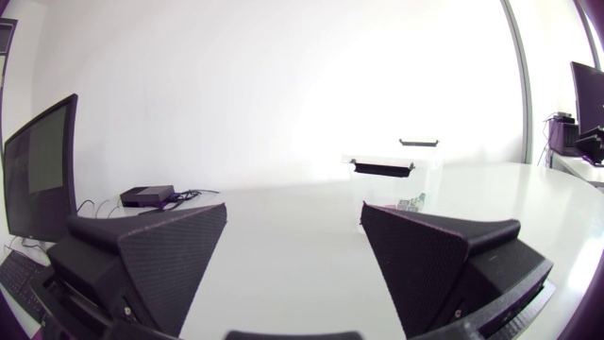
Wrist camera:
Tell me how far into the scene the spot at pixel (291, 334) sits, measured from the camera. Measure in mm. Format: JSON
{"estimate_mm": 203}
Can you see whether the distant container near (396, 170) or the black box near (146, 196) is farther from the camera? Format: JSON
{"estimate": "black box"}
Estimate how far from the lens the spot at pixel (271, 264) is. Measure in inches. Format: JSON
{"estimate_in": 14.3}
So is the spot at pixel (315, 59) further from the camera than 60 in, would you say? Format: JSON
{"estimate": false}
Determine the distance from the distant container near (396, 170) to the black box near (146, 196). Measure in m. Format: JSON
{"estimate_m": 0.819}
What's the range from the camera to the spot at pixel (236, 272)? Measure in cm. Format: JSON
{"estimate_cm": 34.4}
